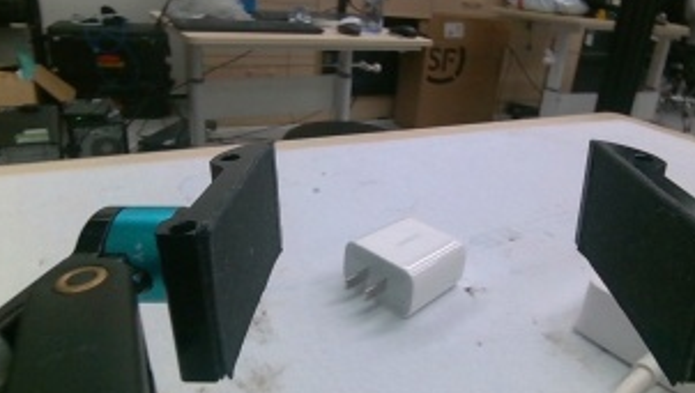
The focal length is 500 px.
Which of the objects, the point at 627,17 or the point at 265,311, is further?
the point at 627,17

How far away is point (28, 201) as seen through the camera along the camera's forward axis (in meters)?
0.346

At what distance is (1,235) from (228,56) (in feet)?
7.183

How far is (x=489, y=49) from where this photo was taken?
2.747 m

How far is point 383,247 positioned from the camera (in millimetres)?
261

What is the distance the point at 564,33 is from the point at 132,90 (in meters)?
2.157

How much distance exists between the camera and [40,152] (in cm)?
132.9

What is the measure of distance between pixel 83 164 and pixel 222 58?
2077 mm

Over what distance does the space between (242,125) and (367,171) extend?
2235 mm

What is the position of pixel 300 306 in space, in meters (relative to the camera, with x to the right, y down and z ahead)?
(-0.023, 0.056, 0.260)

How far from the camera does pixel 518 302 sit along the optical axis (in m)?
0.272

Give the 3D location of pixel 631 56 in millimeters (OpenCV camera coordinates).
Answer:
(824, -407, 1362)

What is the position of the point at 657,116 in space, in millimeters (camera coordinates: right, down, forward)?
(1905, -494, 2898)

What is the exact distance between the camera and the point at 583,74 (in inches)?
104.66

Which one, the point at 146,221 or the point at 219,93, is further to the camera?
the point at 219,93

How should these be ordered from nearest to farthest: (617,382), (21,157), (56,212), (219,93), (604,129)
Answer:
1. (617,382)
2. (56,212)
3. (604,129)
4. (21,157)
5. (219,93)

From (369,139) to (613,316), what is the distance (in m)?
0.331

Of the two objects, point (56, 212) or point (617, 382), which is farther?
point (56, 212)

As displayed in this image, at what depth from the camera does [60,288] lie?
0.066 metres

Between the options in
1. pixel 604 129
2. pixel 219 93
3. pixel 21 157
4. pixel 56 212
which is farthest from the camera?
pixel 219 93

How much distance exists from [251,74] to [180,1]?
0.800 metres

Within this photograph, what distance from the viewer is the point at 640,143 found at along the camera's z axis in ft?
1.893

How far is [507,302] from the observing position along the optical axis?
27.2 centimetres
